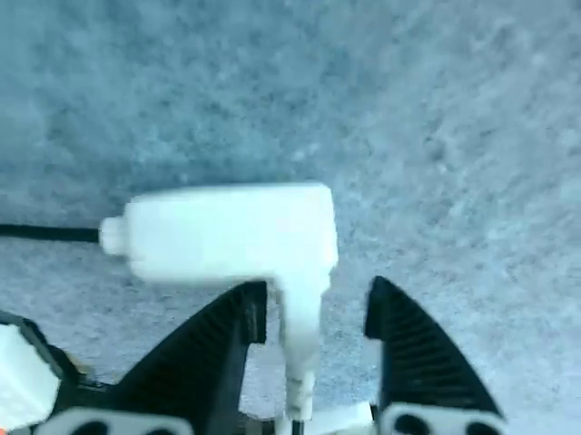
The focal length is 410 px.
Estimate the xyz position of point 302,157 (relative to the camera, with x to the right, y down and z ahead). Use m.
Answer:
(0.000, -0.016, 0.109)

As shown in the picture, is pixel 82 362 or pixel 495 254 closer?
pixel 495 254

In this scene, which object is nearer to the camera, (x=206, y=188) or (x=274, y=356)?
(x=206, y=188)

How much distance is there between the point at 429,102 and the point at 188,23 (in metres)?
0.058

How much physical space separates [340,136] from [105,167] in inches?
2.38

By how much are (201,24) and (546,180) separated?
4.18 inches

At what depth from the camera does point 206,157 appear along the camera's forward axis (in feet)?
0.347

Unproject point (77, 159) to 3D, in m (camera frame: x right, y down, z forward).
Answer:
(-0.056, -0.015, 0.102)

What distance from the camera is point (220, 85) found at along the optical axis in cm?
9.3

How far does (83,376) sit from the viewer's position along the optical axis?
0.175m

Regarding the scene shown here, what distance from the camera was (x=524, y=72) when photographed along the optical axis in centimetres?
9.8

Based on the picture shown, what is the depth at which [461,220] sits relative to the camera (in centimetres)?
13.2

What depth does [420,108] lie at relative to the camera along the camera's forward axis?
0.334ft

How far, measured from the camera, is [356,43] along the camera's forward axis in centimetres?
8.9

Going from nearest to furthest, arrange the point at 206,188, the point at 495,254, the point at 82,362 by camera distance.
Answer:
the point at 206,188 → the point at 495,254 → the point at 82,362

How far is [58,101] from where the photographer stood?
0.092 metres

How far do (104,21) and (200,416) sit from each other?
80mm
